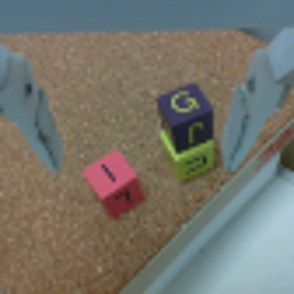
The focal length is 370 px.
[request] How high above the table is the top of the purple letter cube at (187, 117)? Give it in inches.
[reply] Roughly 2.8 inches.
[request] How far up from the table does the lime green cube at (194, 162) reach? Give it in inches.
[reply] Roughly 1.5 inches.
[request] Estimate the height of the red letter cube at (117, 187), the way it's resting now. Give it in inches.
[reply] Roughly 1.4 inches.
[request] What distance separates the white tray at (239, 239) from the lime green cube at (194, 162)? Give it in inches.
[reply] Roughly 5.1 inches.
